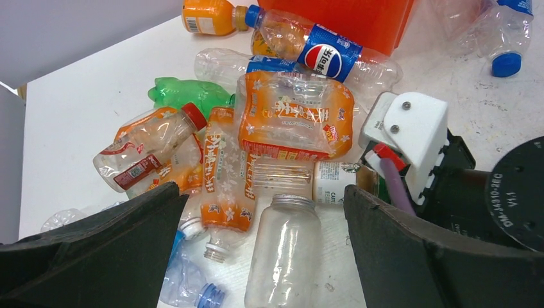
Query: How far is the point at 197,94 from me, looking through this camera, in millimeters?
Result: Approximately 416 mm.
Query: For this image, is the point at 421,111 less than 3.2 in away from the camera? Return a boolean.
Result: False
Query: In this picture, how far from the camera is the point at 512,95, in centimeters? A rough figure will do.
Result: Close to 38 cm.
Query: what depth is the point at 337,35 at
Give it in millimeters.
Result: Somewhere near 376 mm.
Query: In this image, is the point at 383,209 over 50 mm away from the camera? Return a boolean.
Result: True
